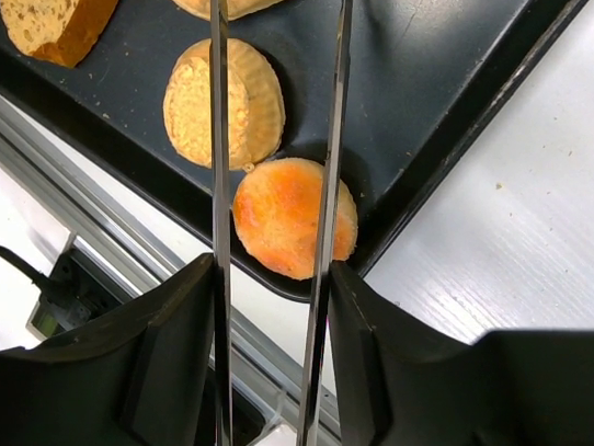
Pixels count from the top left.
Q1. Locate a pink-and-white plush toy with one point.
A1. I can't spot any pink-and-white plush toy.

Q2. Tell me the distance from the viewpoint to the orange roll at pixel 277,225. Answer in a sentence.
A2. Relative to the camera, the orange roll at pixel 277,225 sits at a depth of 21.6 cm.

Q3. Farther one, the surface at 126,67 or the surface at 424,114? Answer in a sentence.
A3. Comparing the surface at 424,114 and the surface at 126,67, the more distant object is the surface at 126,67.

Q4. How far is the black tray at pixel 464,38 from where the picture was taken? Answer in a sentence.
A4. The black tray at pixel 464,38 sits 19.3 cm from the camera.

